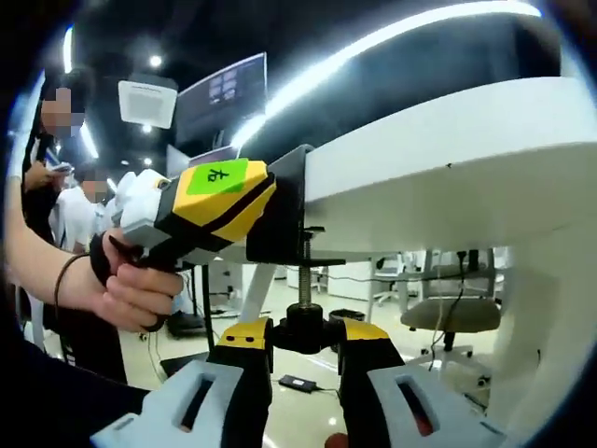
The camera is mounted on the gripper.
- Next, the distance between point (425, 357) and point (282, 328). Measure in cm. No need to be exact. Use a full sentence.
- Going straight from point (425, 357) to point (282, 328) covers 111 cm.
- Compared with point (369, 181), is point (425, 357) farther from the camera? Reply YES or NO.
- YES
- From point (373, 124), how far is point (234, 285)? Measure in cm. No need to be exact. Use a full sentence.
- Taking depth into account, point (373, 124) and point (234, 285) are 223 cm apart.
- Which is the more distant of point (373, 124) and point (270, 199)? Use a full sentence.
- When point (373, 124) and point (270, 199) are compared by camera distance, the farther is point (270, 199).
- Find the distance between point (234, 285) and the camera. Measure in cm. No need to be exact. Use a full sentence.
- The scene depth at point (234, 285) is 201 cm.
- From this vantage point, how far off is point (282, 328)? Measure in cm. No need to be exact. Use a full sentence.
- Point (282, 328) lies at roughly 10 cm from the camera.
